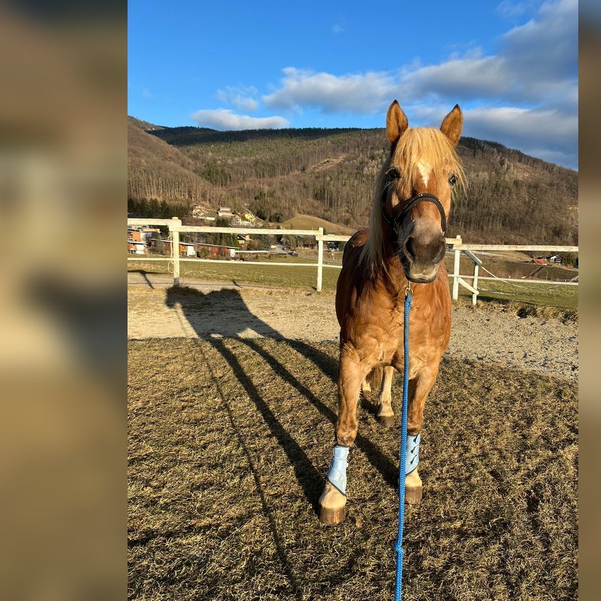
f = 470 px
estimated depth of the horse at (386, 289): 6.3 feet.
